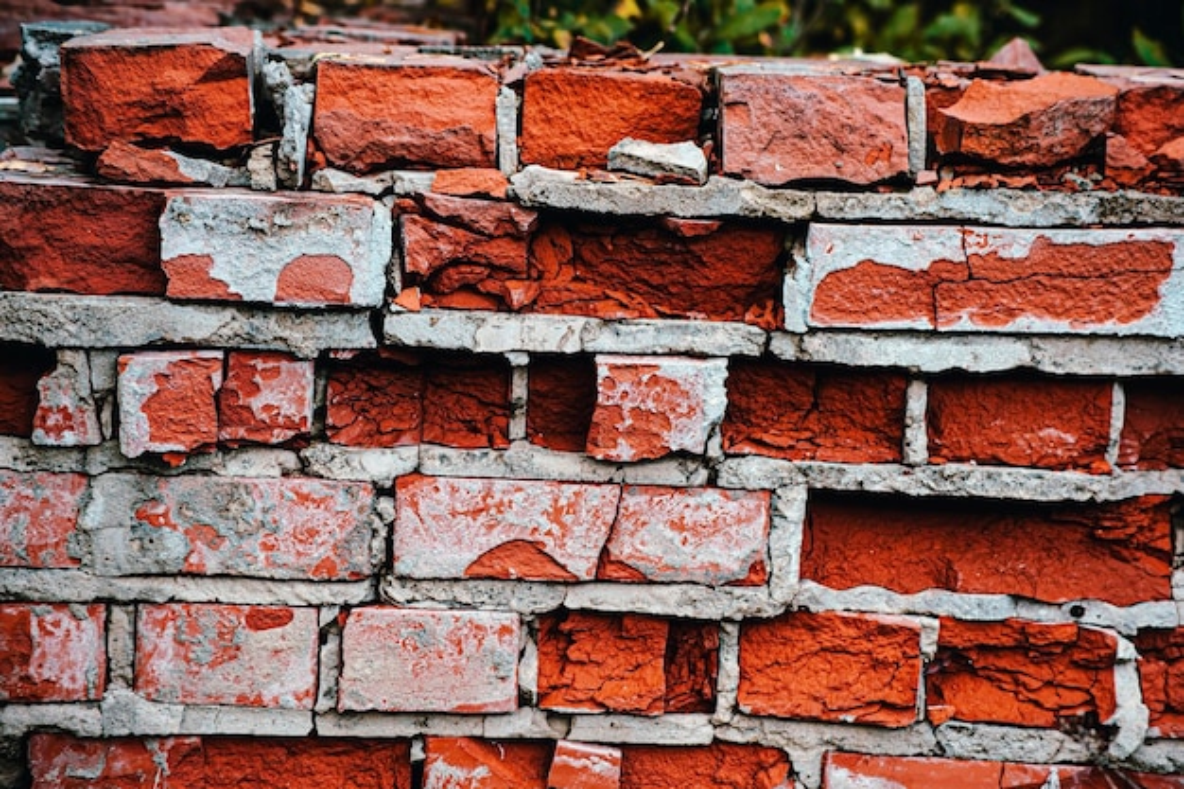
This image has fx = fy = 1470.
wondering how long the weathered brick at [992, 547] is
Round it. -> About 25 centimetres
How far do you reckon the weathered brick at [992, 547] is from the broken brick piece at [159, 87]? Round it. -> About 64 centimetres
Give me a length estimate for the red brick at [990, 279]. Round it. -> About 24 centimetres
